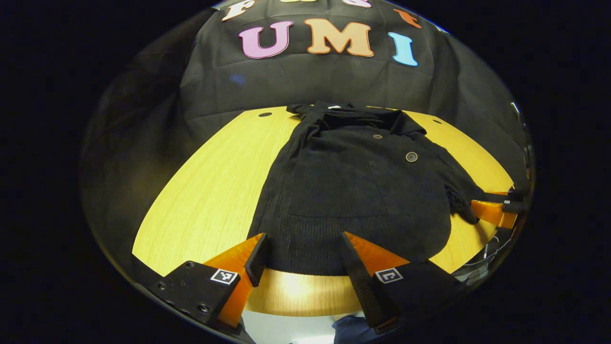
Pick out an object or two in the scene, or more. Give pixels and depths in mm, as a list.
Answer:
- buttons (411, 156): 202 mm
- black garment (353, 191): 171 mm
- yellow wooden tabletop (210, 191): 182 mm

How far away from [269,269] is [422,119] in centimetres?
83.4

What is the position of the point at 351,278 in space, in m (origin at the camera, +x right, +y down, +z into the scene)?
(0.034, 0.089, 0.085)

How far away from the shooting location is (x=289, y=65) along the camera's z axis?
21.22 inches

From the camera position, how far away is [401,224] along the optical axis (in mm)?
126

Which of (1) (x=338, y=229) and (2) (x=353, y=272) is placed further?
(1) (x=338, y=229)

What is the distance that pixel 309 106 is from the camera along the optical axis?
0.366 metres

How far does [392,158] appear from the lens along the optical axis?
0.213 meters

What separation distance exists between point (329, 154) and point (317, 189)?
0.083 metres

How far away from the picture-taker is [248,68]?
54.0 cm

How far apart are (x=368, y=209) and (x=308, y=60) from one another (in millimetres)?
750

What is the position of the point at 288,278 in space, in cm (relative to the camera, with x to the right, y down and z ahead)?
(-1.5, 10.0, 9.8)

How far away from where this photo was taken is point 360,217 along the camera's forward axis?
5.56 inches

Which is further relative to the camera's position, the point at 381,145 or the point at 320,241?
the point at 381,145

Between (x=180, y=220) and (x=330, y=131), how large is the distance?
31.2 centimetres

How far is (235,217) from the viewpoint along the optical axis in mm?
148

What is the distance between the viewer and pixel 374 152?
234mm

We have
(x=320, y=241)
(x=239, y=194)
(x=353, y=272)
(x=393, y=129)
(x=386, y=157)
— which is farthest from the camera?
(x=393, y=129)
